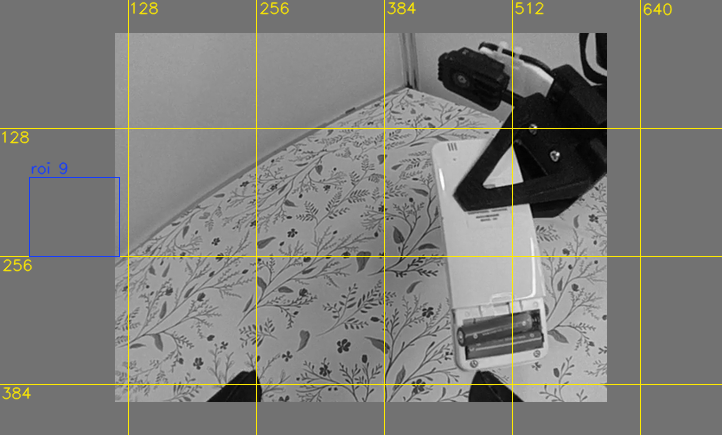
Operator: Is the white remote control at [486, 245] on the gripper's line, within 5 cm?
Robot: no
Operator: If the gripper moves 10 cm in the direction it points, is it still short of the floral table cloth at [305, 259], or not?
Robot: yes
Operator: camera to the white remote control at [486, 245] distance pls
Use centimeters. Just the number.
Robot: 16
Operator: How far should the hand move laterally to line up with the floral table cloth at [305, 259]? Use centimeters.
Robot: left by 8
